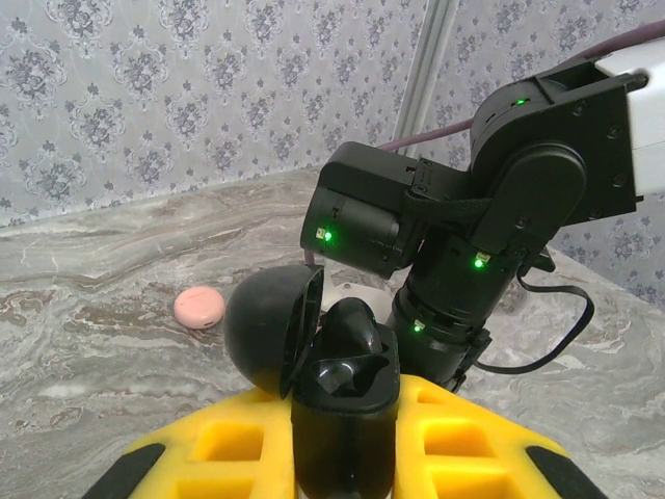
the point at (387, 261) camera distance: 8.7 inches.
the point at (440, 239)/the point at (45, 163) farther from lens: The point at (45, 163).
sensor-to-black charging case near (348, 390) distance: 2.9 inches.
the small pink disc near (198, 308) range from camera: 15.7 inches.
